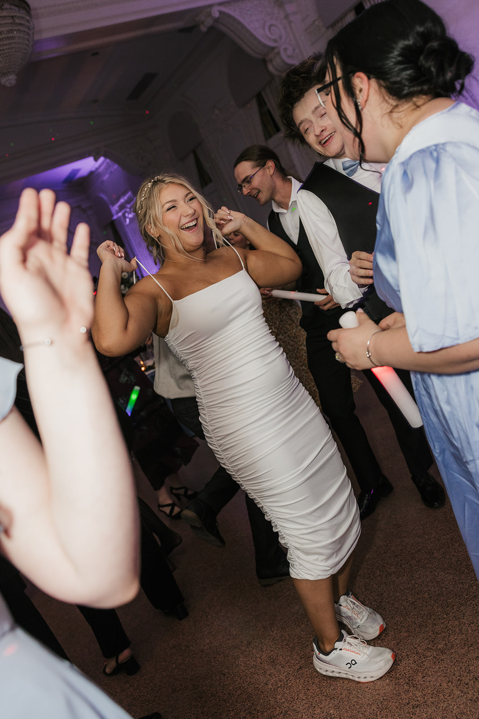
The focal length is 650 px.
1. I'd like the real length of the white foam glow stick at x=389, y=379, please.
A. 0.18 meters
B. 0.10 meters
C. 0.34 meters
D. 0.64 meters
C.
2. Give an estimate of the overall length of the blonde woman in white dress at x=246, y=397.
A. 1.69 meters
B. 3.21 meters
A.
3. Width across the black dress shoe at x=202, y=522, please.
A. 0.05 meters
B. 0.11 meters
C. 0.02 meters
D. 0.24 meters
B.
